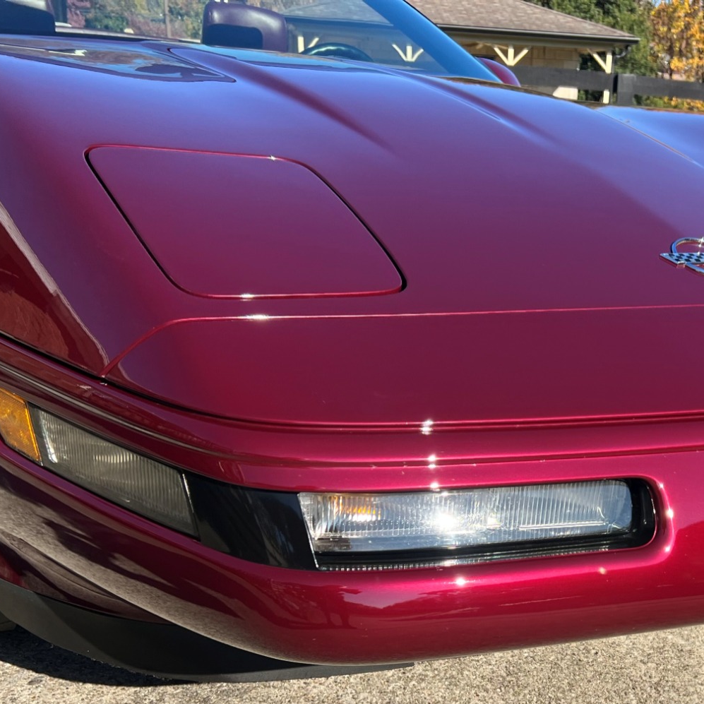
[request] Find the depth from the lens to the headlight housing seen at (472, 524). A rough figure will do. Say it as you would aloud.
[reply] five feet
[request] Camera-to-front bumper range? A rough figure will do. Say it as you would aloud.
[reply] five feet
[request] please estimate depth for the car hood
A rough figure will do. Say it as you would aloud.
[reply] six feet
